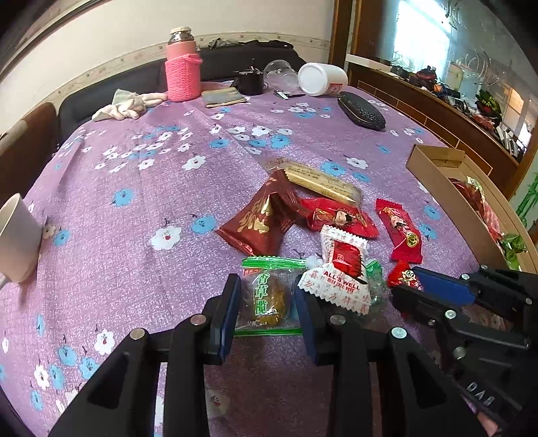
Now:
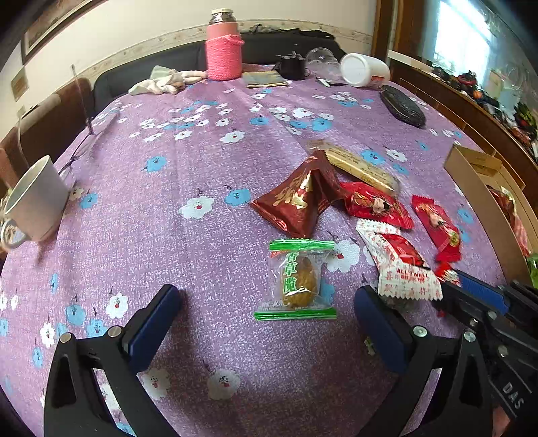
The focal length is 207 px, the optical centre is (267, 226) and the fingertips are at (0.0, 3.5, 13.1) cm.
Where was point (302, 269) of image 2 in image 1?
[273, 290]
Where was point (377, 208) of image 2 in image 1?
[339, 221]
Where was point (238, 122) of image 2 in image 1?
[198, 146]
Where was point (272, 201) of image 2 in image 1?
[237, 227]
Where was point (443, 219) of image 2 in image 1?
[404, 220]
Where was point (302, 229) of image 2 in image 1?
[267, 252]
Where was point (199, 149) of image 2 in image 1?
[163, 179]
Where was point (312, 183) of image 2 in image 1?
[272, 206]
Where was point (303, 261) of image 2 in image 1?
[274, 282]
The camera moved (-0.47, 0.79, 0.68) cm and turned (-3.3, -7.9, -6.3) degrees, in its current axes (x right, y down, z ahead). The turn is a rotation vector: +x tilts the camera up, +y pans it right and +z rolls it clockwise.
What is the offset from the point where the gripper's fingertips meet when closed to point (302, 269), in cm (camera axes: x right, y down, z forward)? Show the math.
Match in image 1: (273, 290)
Lens distortion: small
Corrected for the turn = (273, 290) rotated by (3.3, 7.9, 6.3) degrees = (295, 280)
Shift in y = 280 - 269 = 11 px
Pixels from centre = 280 - 226 = 54 px
Depth = (focal length * move down - pixels from centre * move ahead) / shift = (207 * 0.79 - 54 * 0.68) / 11 = (163.53 - 36.72) / 11 = 126.81 / 11 = 11.5 cm
Right of the camera = (x - centre x) * depth / focal length = (302 - 267) * 11.5 / 207 = 1.9 cm
Down from the camera = (y - centre y) * depth / focal length = (269 - 226) * 11.5 / 207 = 2.4 cm
Offset = (right, down, depth) - fingertips = (1.9, 2.4, 11.5) - (0.0, 3.5, 13.1) = (1.9, -1.1, -1.6) cm
Is that point where the fingertips would close? maybe
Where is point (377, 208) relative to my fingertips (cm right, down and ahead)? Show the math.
Match in image 1: (339, 221)
Lens distortion: too large to triangulate
Estimated depth: about 13.6 cm
Right of the camera: about 8.0 cm
Down from the camera: about -1.3 cm
Offset = (right, down, depth) - fingertips = (8.0, -1.3, 13.6) - (0.0, 3.5, 13.1) = (8.0, -4.8, 0.5) cm
Is that point where the fingertips would close? no
